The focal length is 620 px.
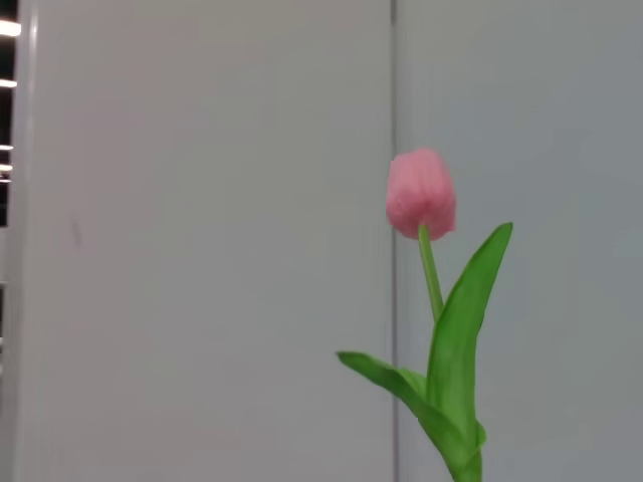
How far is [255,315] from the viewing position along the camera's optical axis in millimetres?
622

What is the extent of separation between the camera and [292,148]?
0.649m

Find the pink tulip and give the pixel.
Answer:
(422, 193)

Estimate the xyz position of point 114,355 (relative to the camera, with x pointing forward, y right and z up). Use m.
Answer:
(0.580, -0.176, -0.112)

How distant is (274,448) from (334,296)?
161 mm

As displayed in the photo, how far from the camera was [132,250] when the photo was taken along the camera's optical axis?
1.945ft

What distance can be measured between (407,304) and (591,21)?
307 mm

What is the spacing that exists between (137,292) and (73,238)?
0.076 metres

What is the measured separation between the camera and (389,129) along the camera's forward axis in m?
0.683

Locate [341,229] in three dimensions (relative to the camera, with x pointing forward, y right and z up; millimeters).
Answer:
(656, 38, 6)

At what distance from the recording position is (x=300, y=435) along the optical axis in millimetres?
624

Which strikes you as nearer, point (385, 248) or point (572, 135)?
point (572, 135)

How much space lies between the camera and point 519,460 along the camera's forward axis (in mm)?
520

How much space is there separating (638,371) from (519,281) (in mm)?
124

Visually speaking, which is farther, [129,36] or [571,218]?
[129,36]

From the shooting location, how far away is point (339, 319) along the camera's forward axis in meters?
0.646

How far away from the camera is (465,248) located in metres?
0.588
